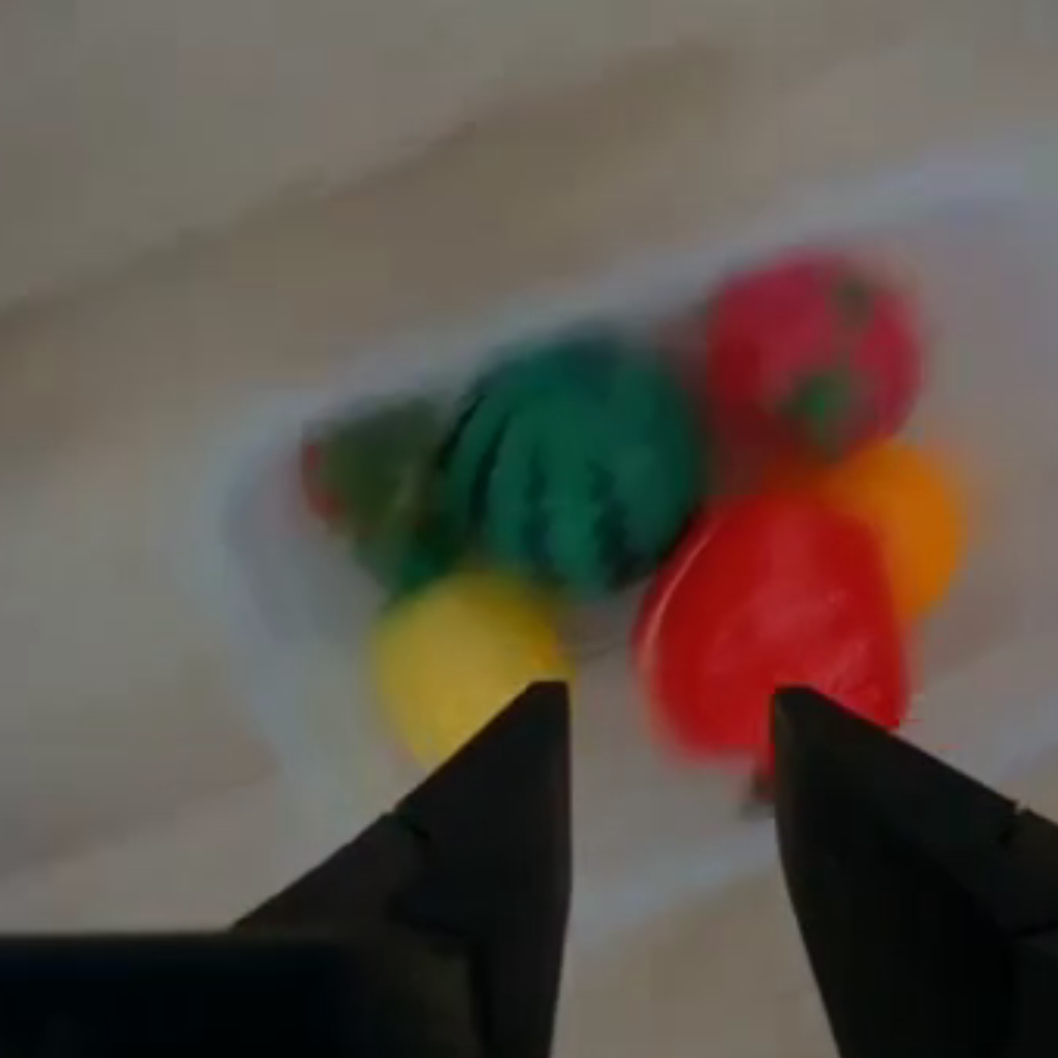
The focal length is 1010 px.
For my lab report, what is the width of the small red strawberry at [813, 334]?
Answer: 43 mm
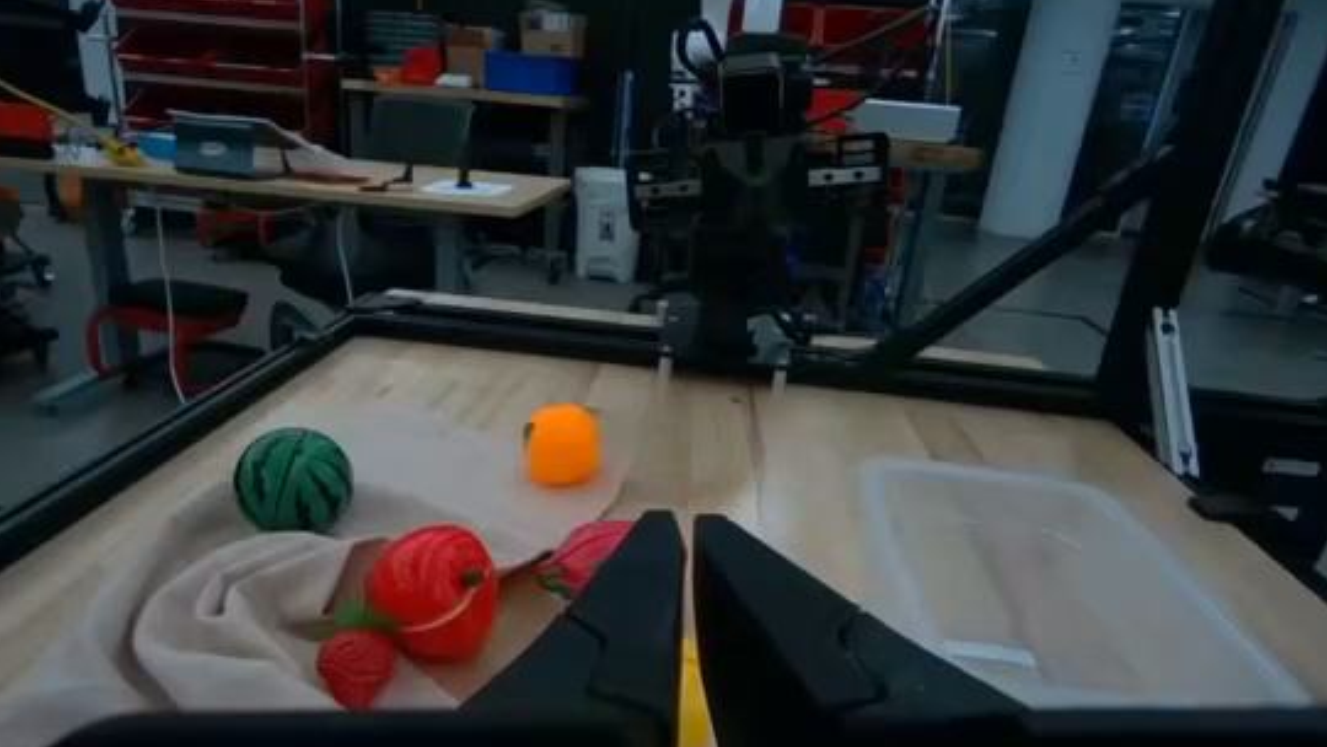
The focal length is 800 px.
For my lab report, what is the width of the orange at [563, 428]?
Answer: 46 mm
